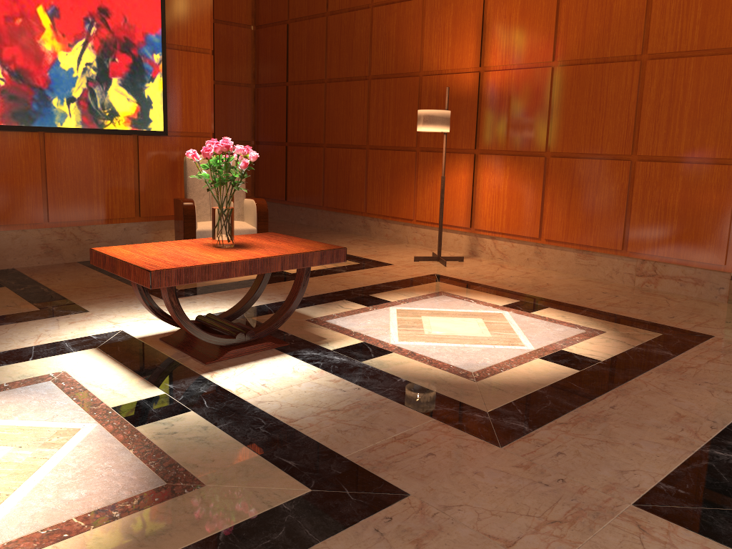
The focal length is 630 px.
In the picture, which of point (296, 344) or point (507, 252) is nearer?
point (296, 344)

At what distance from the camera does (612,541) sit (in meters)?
1.85

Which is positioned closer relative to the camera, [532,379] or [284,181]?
[532,379]

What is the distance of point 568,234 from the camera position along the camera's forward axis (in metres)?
5.71

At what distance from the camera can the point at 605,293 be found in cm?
505

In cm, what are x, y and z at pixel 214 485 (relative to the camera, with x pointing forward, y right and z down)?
(208, -50, 78)

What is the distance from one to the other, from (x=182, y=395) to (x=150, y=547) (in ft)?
3.53

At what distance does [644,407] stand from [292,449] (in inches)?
62.4

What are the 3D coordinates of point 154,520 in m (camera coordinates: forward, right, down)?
(1.88, -0.63, 0.81)

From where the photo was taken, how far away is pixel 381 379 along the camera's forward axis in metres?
3.05

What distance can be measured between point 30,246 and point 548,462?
470cm

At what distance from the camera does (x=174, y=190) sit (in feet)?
20.1

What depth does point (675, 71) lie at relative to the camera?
16.1 feet

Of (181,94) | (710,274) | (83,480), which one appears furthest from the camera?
(181,94)

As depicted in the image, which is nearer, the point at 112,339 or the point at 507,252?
the point at 112,339

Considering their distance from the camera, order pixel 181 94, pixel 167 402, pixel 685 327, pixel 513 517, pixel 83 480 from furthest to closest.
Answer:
pixel 181 94, pixel 685 327, pixel 167 402, pixel 83 480, pixel 513 517

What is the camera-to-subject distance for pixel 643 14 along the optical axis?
505 centimetres

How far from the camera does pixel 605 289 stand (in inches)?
204

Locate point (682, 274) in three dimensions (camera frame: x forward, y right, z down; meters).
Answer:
(5.07, 2.53, 0.21)

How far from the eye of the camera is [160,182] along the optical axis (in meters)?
6.01

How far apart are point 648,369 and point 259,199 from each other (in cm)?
353

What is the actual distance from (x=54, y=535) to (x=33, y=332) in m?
2.11

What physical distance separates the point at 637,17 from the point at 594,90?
64cm
